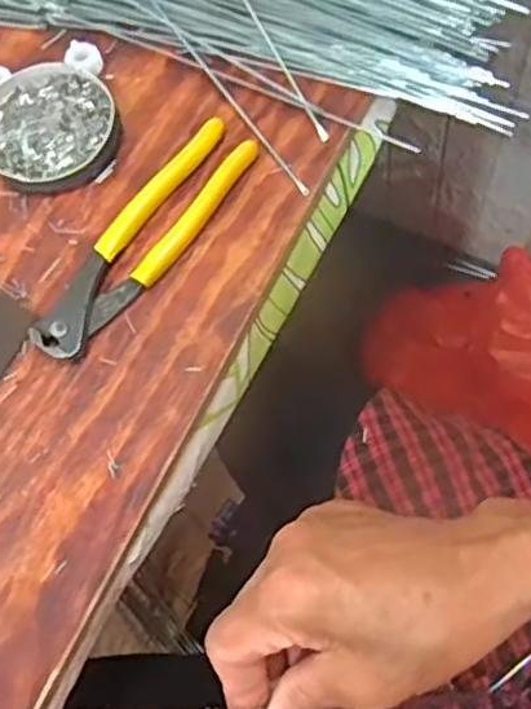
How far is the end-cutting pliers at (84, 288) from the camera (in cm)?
45.2
